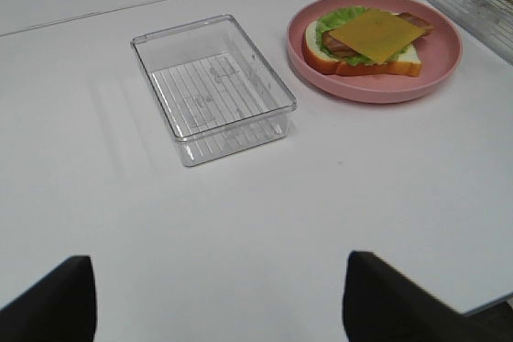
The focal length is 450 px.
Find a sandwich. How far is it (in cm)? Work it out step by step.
Position in the image: (354, 39)
Edges: (303, 40), (412, 41)
Size in pixels = √((412 − 303)² + (41 − 40)²) = 109 px
True size ≈ 12.9 cm
Depth = focal length × true size ÷ size in pixels = 450 × 12.9 ÷ 109 = 53.3 cm
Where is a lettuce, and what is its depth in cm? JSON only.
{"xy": [339, 16], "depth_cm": 59.5}
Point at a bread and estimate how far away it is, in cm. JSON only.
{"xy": [408, 64], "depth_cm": 54.0}
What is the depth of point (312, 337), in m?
0.35
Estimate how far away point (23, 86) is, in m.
0.57
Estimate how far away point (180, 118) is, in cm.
52.5
